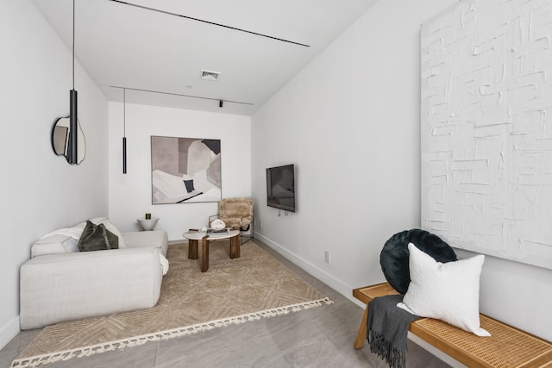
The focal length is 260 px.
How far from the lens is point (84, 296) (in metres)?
2.24

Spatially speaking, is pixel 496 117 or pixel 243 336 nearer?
pixel 496 117

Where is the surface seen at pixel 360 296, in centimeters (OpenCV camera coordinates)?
(58, 77, 179)

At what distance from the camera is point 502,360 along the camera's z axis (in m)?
1.12

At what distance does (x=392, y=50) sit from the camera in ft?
7.16

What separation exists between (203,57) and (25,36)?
1642 millimetres

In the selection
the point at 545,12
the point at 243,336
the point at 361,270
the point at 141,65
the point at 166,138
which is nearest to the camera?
the point at 545,12

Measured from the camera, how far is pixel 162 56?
10.5 ft

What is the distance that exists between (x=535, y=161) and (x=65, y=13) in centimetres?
372

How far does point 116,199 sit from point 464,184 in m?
5.44

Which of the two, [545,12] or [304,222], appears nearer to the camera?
[545,12]

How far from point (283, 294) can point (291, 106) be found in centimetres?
264

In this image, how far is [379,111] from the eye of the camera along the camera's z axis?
2309 mm

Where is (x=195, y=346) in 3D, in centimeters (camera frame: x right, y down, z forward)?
(-59, 119, 192)

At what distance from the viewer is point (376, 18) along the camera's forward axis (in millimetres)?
2334

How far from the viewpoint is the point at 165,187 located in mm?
5344

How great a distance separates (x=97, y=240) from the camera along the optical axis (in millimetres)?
2572

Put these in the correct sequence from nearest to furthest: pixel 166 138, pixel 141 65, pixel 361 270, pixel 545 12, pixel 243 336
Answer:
pixel 545 12 < pixel 243 336 < pixel 361 270 < pixel 141 65 < pixel 166 138

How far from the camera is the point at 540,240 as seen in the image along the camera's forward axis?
1278mm

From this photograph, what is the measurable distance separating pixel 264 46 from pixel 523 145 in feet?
8.50

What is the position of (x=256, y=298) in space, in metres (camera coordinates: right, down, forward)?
(-0.20, 1.18, 2.68)

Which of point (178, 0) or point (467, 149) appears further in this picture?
point (178, 0)

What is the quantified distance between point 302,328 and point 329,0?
9.19 feet
